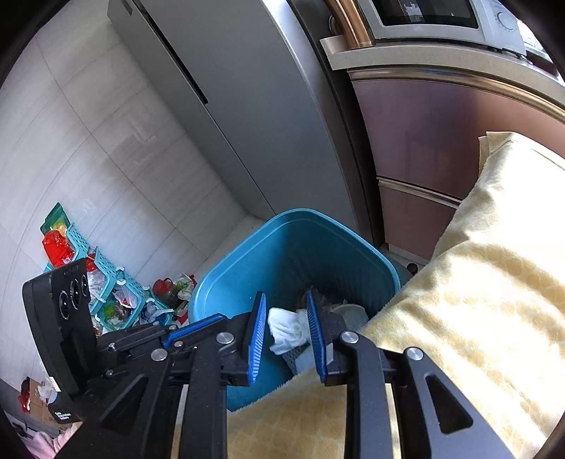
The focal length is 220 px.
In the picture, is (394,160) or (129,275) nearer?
(394,160)

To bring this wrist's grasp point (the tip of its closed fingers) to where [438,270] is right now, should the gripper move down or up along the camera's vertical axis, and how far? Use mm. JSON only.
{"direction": "up", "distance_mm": 21}

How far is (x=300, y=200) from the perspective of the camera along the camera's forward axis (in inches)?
32.31

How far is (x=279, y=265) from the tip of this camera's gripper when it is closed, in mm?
176

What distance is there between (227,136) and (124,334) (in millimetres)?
813

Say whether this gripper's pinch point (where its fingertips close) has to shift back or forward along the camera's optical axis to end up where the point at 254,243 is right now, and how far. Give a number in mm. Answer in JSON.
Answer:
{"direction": "forward", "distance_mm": 142}

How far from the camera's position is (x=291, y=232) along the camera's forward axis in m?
0.279

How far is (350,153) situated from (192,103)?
2.241ft

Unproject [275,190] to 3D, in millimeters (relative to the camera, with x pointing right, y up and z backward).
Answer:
(-39, 230, -902)

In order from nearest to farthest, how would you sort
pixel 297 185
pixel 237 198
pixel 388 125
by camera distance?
pixel 388 125 → pixel 297 185 → pixel 237 198

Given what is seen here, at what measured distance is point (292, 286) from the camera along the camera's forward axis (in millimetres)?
340

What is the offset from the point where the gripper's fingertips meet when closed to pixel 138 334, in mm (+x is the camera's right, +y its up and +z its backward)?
(-127, -41, -16)

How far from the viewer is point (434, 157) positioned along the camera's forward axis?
0.385 meters

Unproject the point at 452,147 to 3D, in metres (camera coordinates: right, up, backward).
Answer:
(0.360, 0.209, -0.327)

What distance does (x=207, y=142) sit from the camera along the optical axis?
3.130 ft

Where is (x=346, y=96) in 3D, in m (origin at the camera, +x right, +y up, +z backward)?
(0.156, 0.371, -0.434)

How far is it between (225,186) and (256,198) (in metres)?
0.327

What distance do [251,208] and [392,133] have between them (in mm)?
1019

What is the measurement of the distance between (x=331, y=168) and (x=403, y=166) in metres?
0.200

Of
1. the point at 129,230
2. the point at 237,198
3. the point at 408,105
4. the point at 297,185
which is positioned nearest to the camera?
the point at 408,105

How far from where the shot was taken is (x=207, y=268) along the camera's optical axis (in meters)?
1.372

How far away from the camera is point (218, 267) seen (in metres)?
0.261

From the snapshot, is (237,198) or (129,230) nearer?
(129,230)

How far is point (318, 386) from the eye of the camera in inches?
3.70

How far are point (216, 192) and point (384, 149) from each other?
1.074 metres

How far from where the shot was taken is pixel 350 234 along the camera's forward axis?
206mm

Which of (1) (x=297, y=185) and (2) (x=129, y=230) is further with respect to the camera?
(2) (x=129, y=230)
